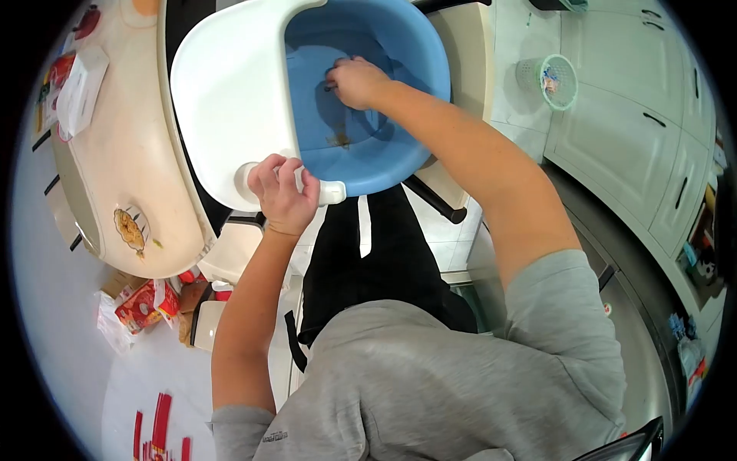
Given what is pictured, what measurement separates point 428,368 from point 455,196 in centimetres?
29.9

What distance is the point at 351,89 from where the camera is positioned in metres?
0.304

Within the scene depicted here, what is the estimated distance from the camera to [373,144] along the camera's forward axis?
0.468 metres

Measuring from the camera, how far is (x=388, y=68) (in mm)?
391

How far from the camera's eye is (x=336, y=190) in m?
0.375

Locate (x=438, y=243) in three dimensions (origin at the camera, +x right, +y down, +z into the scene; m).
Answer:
(0.418, 0.105, 1.480)

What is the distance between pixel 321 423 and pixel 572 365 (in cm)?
22.2

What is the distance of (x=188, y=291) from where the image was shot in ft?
3.740

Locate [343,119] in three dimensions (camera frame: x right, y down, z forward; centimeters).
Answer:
(-6.0, -22.2, 45.0)

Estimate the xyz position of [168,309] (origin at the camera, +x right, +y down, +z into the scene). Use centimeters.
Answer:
(-119.6, 48.4, 92.3)

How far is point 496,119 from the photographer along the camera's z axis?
978mm

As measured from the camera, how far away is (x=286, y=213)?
33.1 cm

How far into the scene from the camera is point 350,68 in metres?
0.307

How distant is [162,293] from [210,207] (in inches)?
40.27

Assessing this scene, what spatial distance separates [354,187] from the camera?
1.269 ft
